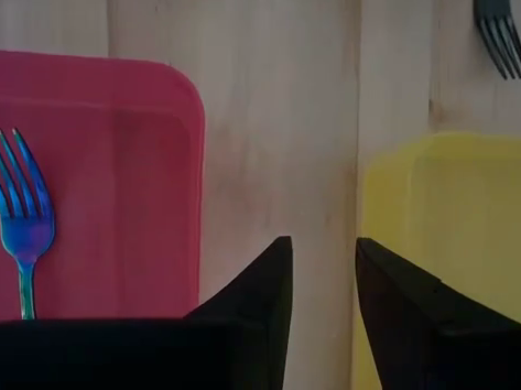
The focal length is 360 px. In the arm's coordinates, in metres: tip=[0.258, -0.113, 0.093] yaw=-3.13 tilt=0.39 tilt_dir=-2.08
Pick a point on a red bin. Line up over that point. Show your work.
Red bin: at (88, 203)
Where the gripper would land: (280, 225)
Error right in the image ≈ -0.106 m
Error up in the image ≈ 0.015 m
Image right, in the arm's axes = (cos(yaw), sin(yaw)) = (cos(-3.13), sin(-3.13)) = (-1.000, -0.012)
Image up, in the arm's axes = (-sin(yaw), cos(yaw)) = (0.012, -1.000)
Move = error right × image right + error up × image up = -0.106 × (-1.000, -0.012) + 0.015 × (0.012, -1.000) = (0.106, -0.014) m
Target = tip + move = (0.258, -0.113) + (0.106, -0.014) = (0.364, -0.127) m
Length of the move = √(0.106² + (-0.014)²) = 0.107 m
Lined up already (within 0.02 m)? 0.107 ≥ 0.02, so no
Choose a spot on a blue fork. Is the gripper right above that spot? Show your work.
Blue fork: at (13, 203)
Where the gripper would land: (280, 225)
Error right in the image ≈ -0.140 m
Error up in the image ≈ 0.016 m
Image right, in the arm's axes = (cos(yaw), sin(yaw)) = (cos(-3.13), sin(-3.13)) = (-1.000, -0.012)
Image up, in the arm's axes = (-sin(yaw), cos(yaw)) = (0.012, -1.000)
Move = error right × image right + error up × image up = -0.140 × (-1.000, -0.012) + 0.016 × (0.012, -1.000) = (0.140, -0.014) m
Target = tip + move = (0.258, -0.113) + (0.140, -0.014) = (0.398, -0.127) m
Length of the move = √(0.140² + (-0.014)²) = 0.141 m
Lined up (within 0.02 m)? 0.141 ≥ 0.02, so no
